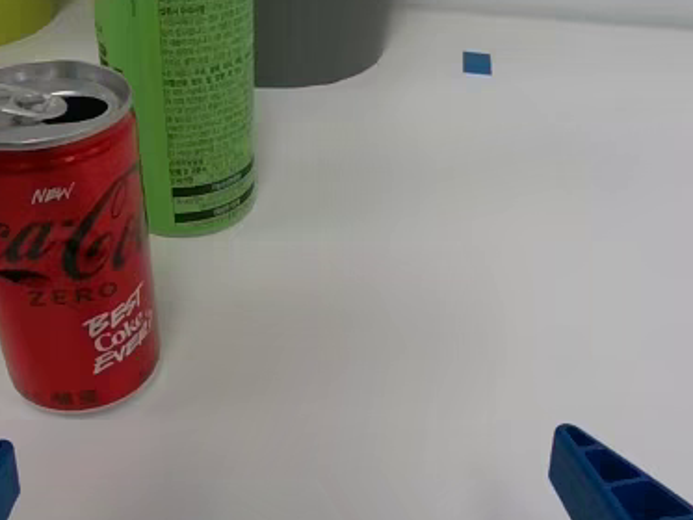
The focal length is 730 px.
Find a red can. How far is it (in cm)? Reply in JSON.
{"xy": [47, 186], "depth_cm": 18.9}
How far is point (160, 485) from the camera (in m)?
0.222
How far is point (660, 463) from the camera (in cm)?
23.3
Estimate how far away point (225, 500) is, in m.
0.219
